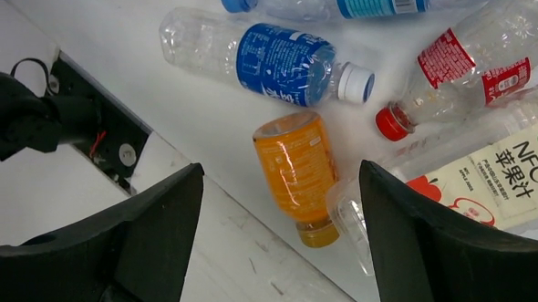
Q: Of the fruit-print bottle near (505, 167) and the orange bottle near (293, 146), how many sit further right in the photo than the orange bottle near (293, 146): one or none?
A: one
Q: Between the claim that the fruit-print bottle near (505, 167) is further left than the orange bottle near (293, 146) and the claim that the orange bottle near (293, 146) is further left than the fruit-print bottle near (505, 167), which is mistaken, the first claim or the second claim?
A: the first claim
